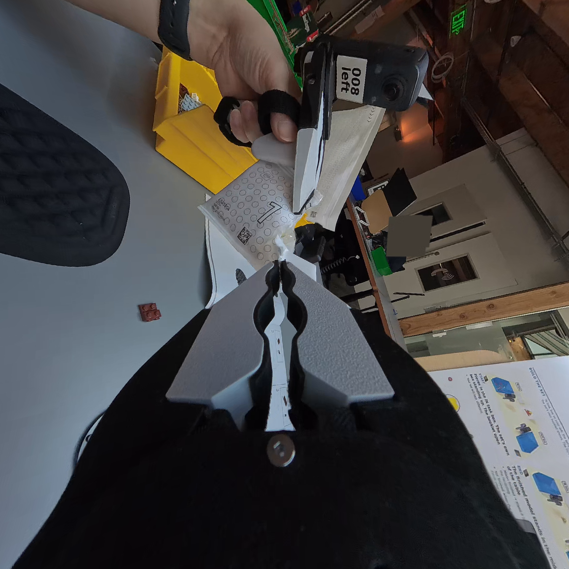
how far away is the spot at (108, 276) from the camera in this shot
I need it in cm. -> 21.9
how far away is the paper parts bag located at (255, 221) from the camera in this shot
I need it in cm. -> 18.7
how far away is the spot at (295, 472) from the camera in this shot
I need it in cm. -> 4.7
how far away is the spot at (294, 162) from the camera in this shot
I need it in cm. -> 19.9
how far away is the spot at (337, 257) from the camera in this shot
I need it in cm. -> 210.8
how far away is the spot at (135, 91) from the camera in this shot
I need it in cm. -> 31.6
